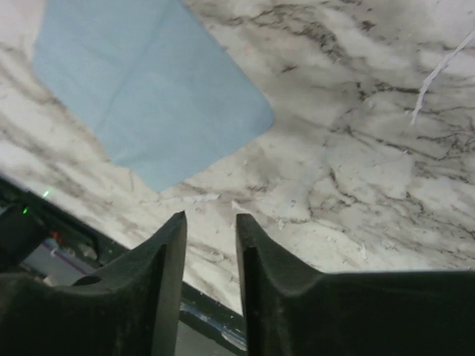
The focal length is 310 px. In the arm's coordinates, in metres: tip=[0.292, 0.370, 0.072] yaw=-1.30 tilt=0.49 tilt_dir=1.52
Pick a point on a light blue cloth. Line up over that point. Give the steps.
Light blue cloth: at (125, 55)
Where the gripper would land: (254, 153)
Offset right in the image ≈ -0.083 m
Offset up in the image ≈ 0.046 m
Image right, in the arm's axes = (cos(yaw), sin(yaw)) = (cos(-1.30), sin(-1.30)) = (0.267, -0.964)
Image up, in the arm's axes = (-sin(yaw), cos(yaw)) = (0.964, 0.267)
Move = offset right × image right + offset up × image up = -0.083 × (0.267, -0.964) + 0.046 × (0.964, 0.267) = (0.022, 0.092) m
Goal = tip + move = (0.292, 0.370) + (0.022, 0.092) = (0.314, 0.462) m
Distance to move = √(0.022² + 0.092²) = 0.095 m
Lined up to begin with (within 0.02 m)? 0.095 ≥ 0.02, so no
